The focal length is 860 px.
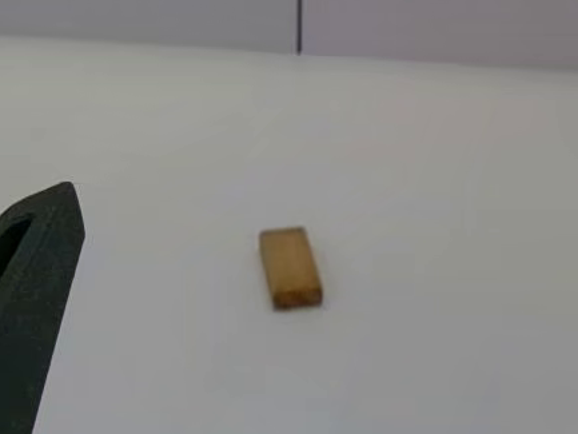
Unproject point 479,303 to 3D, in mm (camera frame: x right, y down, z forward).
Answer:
(111, 50, 491)

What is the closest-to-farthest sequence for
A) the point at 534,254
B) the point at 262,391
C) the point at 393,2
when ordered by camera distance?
the point at 262,391 → the point at 534,254 → the point at 393,2

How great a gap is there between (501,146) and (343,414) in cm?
28.8

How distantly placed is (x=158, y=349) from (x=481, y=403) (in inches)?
6.79

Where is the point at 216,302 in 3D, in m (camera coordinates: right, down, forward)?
(-0.040, 0.049, 0.496)

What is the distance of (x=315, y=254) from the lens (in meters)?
0.530

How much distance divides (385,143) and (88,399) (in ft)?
0.985

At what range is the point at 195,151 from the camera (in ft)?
2.063

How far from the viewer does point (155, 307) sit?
1.616 ft

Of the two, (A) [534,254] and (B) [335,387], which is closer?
(B) [335,387]

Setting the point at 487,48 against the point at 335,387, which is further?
the point at 487,48

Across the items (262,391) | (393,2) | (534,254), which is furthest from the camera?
(393,2)

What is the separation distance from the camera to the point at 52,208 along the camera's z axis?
11.8cm

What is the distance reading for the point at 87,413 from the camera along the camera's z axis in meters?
0.428

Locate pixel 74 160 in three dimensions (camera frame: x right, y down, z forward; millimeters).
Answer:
(-151, -39, 620)

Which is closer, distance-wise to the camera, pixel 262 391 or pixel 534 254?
pixel 262 391

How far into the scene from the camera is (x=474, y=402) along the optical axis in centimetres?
43.1

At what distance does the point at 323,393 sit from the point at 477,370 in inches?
3.25

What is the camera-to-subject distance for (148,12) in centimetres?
75.1

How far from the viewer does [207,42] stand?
2.490 ft

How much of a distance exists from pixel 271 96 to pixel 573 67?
0.855ft

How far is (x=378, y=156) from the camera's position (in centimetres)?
62.1

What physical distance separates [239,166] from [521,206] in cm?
19.6
